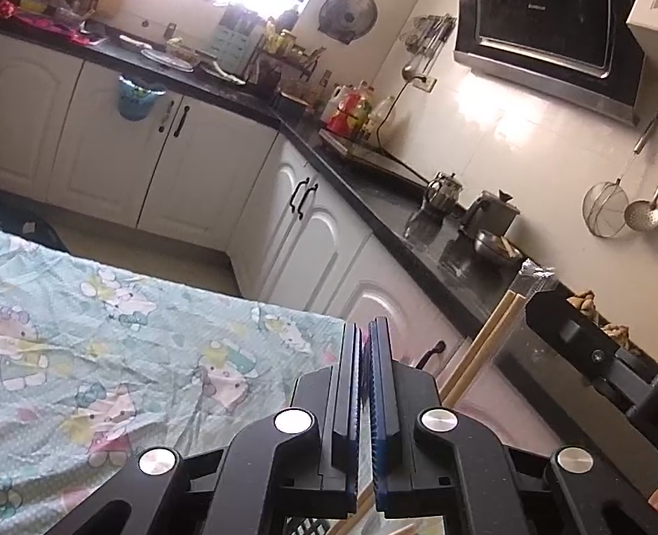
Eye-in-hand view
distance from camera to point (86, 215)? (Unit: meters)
1.550 meters

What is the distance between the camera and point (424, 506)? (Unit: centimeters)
7.0 centimeters

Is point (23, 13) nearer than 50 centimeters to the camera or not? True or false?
False

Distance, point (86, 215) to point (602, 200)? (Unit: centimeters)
182.0 centimeters

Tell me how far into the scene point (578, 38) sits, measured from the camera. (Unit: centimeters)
101.0 centimeters

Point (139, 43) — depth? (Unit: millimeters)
1576 millimeters

